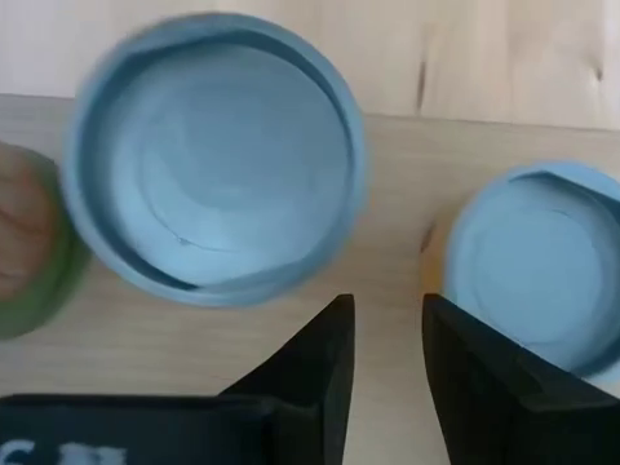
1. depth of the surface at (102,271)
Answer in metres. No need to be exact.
roughly 0.15m
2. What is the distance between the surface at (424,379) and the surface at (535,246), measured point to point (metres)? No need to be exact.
roughly 0.06m
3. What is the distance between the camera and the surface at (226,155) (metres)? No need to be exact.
roughly 0.10m
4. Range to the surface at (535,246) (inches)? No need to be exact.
roughly 5in
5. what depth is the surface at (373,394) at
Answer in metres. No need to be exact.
roughly 0.14m
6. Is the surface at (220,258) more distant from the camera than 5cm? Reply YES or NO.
YES
